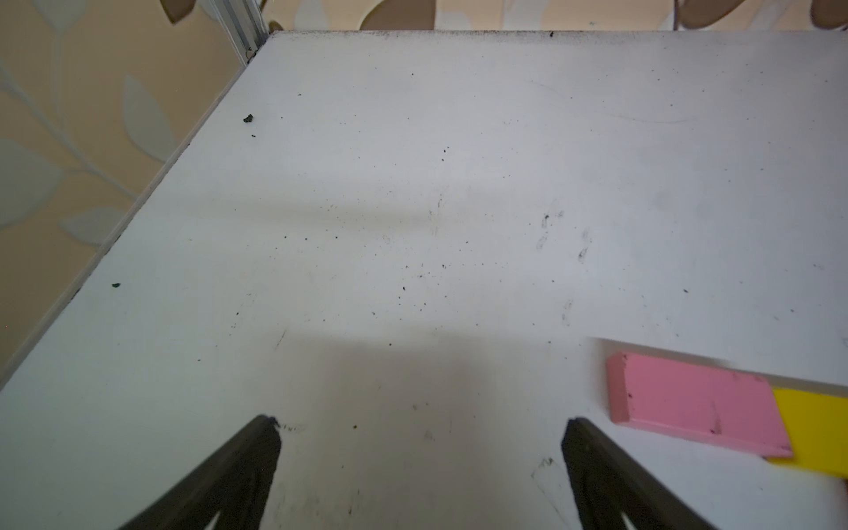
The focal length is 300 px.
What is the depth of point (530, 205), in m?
0.20
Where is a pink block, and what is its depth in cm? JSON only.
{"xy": [702, 403], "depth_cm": 12.6}
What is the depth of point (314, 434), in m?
0.14
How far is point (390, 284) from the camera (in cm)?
17.7
